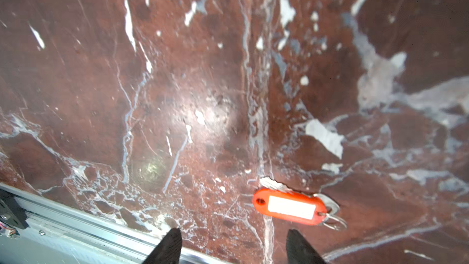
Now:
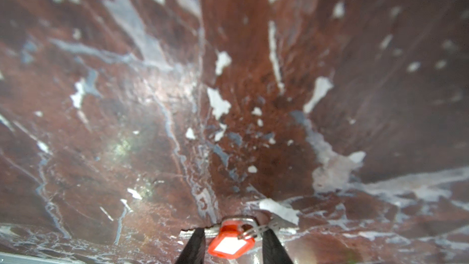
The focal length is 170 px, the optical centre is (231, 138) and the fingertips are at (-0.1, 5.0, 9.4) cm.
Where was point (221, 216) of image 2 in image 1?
[268, 146]
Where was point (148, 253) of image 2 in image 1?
[188, 207]
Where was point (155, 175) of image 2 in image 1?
[222, 92]
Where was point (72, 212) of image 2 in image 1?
[141, 145]
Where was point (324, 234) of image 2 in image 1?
[369, 175]
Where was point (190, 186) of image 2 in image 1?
[248, 105]
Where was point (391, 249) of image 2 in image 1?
[447, 201]
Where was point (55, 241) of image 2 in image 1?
[113, 188]
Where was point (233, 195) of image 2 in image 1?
[283, 115]
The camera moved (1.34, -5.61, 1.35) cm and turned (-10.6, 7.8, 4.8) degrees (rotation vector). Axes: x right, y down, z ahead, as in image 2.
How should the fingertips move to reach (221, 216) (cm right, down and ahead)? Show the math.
Match in image 1: (268, 146)
Lens distortion: small
With the camera's turn undone = (268, 146) rotated by (10.6, -7.8, -4.8) degrees = (244, 112)
Parallax in y = 112 − 216 = -104 px
Pixels from centre = 112 − 138 = -26 px
Depth = (focal length × move down − pixels from centre × move ahead) / parallax = (170 × (-5.61) − (-26) × 1.35) / (-104) = (-953.7 − (-35.1)) / (-104) = -918.6 / (-104) = 8.8 cm
Right of the camera ≈ -0.5 cm
Down from the camera ≈ 3.8 cm
Offset = (right, down, depth) − fingertips = (-0.5, 3.8, 8.8) − (-0.1, 5.0, 9.4) = (-0.4, -1.2, -0.6) cm
If I closed now, would that point be between the fingertips? maybe
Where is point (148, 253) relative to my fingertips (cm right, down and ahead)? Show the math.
Match in image 1: (188, 207)
Lens distortion: small
With the camera's turn undone = (188, 207) rotated by (10.6, -7.8, -4.8) degrees = (170, 179)
Parallax in y = 179 − 253 = -74 px
Pixels from centre = 179 − 138 = 41 px
Depth = (focal length × move down − pixels from centre × move ahead) / parallax = (170 × (-5.61) − 41 × 1.35) / (-74) = (-953.7 − 55.35) / (-74) = -1009.05 / (-74) = 13.6 cm
Right of the camera ≈ -6.7 cm
Down from the camera ≈ 8.6 cm
Offset = (right, down, depth) − fingertips = (-6.7, 8.6, 13.6) − (-0.1, 5.0, 9.4) = (-6.6, 3.6, 4.2) cm
If I closed now, would that point be between the fingertips? no
